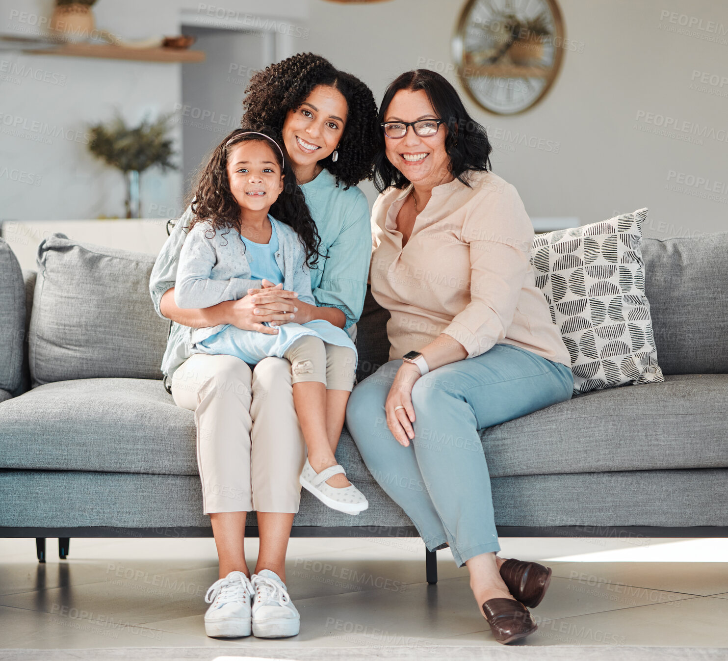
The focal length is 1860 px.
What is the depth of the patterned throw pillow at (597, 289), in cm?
395.3
